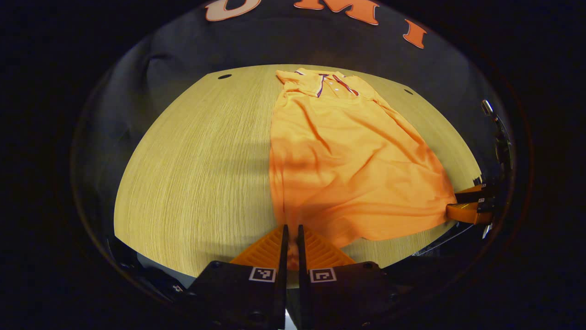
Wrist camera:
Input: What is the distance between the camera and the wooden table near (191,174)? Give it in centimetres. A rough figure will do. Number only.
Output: 18
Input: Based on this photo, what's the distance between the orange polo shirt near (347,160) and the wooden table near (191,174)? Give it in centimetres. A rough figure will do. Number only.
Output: 22
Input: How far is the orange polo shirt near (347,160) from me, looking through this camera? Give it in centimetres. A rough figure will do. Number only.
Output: 19
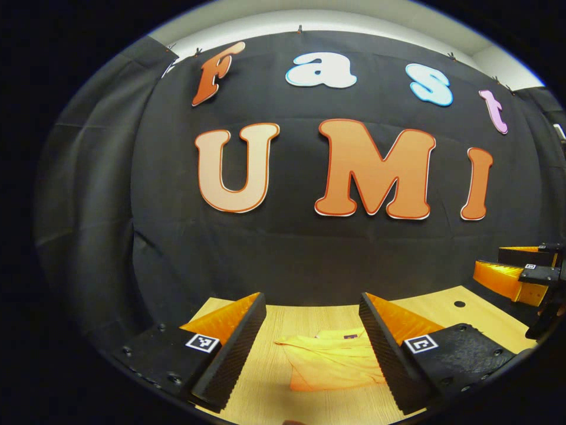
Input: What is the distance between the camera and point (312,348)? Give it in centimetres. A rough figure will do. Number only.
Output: 39
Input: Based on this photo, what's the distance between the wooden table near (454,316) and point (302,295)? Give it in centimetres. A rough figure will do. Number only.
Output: 59
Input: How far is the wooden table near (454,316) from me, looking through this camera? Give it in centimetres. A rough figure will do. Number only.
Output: 35
